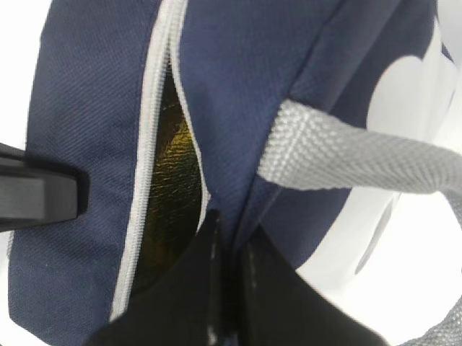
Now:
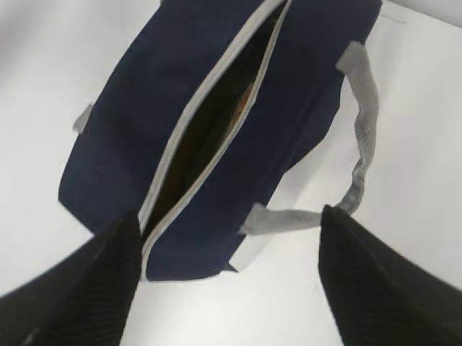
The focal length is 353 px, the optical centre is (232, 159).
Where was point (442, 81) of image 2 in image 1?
out of view
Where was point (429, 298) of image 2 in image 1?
on the gripper
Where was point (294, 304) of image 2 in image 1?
out of view
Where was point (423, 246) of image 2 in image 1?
out of view
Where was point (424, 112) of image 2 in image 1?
out of view
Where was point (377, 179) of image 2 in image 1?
out of view
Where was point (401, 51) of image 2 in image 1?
out of view
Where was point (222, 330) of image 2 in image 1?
out of view
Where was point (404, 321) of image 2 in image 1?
on the gripper
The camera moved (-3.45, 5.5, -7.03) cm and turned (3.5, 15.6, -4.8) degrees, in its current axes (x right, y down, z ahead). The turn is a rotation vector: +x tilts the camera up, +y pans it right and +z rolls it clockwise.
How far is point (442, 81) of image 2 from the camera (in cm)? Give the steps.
Same point in image 1: out of view, so can't triangulate
Estimated depth ≈ 38.9 cm
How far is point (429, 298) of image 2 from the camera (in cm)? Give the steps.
Same point in image 1: it moves with the camera, so can't triangulate
Estimated depth ≈ 7.0 cm
